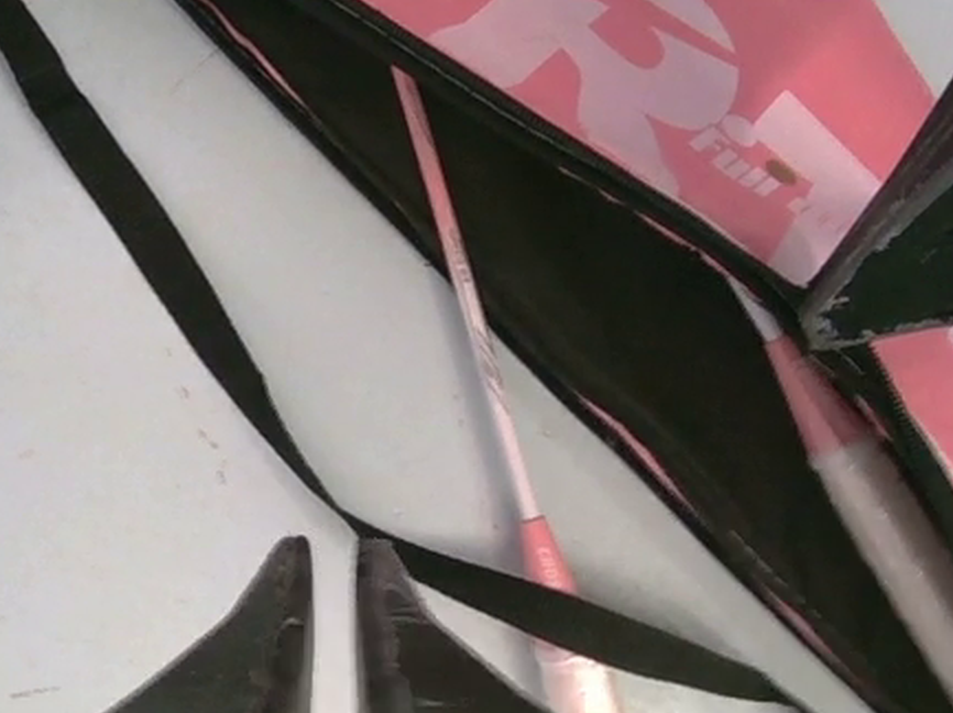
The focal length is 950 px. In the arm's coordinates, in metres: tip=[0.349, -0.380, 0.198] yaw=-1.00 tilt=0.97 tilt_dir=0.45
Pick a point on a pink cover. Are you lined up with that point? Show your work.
Pink cover: pixel (725, 69)
Where the gripper would land if lowered vertically: (250, 540)
Gap right in the image ≈ 0.165 m
Gap up in the image ≈ 0.166 m
Image right, in the arm's axes = (cos(yaw), sin(yaw)) = (cos(-1.00), sin(-1.00)) = (0.540, -0.841)
Image up, in the arm's axes = (-sin(yaw), cos(yaw)) = (0.841, 0.540)
Move = gap right × image right + gap up × image up = 0.165 × (0.540, -0.841) + 0.166 × (0.841, 0.540) = (0.229, -0.049) m
Target = tip + move = (0.349, -0.380) + (0.229, -0.049) = (0.578, -0.429) m
Distance to move = √(0.229² + (-0.049)²) = 0.234 m
Lined up (within 0.02 m)? 0.234 ≥ 0.02, so no
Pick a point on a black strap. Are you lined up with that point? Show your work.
Black strap: pixel (562, 619)
Where the gripper would land if lowered vertically: (250, 540)
Gap right in the image ≈ 0.112 m
Gap up in the image ≈ -0.029 m
Image right, in the arm's axes = (cos(yaw), sin(yaw)) = (cos(-1.00), sin(-1.00)) = (0.540, -0.841)
Image up, in the arm's axes = (-sin(yaw), cos(yaw)) = (0.841, 0.540)
Move = gap right × image right + gap up × image up = 0.112 × (0.540, -0.841) + (-0.029) × (0.841, 0.540) = (0.036, -0.110) m
Target = tip + move = (0.349, -0.380) + (0.036, -0.110) = (0.385, -0.490) m
Distance to move = √(0.036² + (-0.110)²) = 0.116 m
Lined up (within 0.02 m)? 0.116 ≥ 0.02, so no
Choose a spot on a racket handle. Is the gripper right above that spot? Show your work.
Racket handle: pixel (582, 689)
Where the gripper would land if lowered vertically: (250, 540)
Gap right in the image ≈ 0.121 m
Gap up in the image ≈ -0.055 m
Image right, in the arm's axes = (cos(yaw), sin(yaw)) = (cos(-1.00), sin(-1.00)) = (0.540, -0.841)
Image up, in the arm's axes = (-sin(yaw), cos(yaw)) = (0.841, 0.540)
Move = gap right × image right + gap up × image up = 0.121 × (0.540, -0.841) + (-0.055) × (0.841, 0.540) = (0.019, -0.131) m
Target = tip + move = (0.349, -0.380) + (0.019, -0.131) = (0.368, -0.511) m
Distance to move = √(0.019² + (-0.131)²) = 0.132 m
Lined up (within 0.02 m)? 0.132 ≥ 0.02, so no
